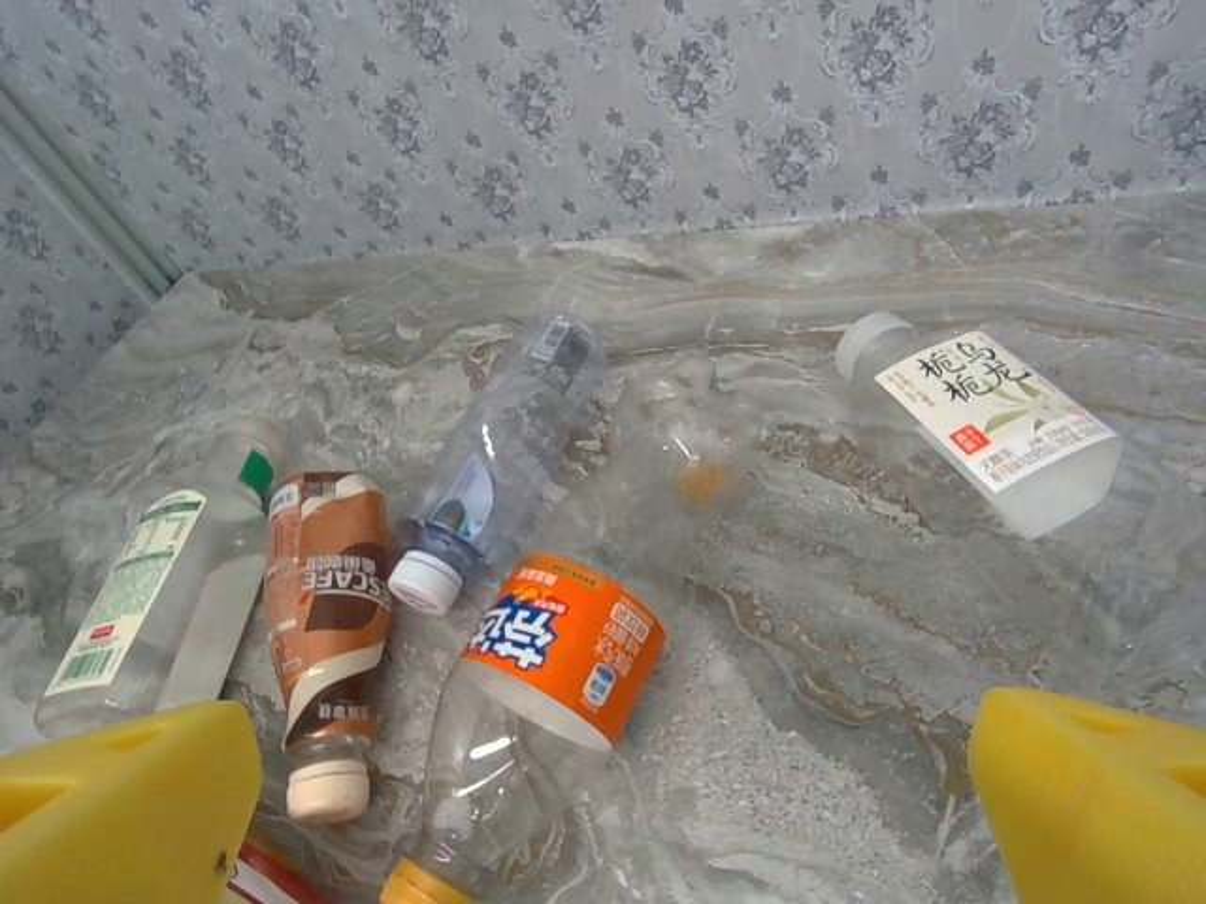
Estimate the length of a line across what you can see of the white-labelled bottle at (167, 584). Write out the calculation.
Real size: about 7.0 cm
Endpoints: (119, 558), (243, 626)
Size in pixels = sqrt((243 - 119)^2 + (626 - 558)^2) = 141 px
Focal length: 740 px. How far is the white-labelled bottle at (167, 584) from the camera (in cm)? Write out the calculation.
Depth = focal length * real size / size in pixels = 740 * 7.0 / 141 = 36.7 cm
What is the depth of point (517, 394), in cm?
39.4
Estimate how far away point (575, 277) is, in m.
0.539
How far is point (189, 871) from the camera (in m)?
0.081
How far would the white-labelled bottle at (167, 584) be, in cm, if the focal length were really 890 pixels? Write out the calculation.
Depth = focal length * real size / size in pixels = 890 * 7.0 / 141 = 44.2 cm
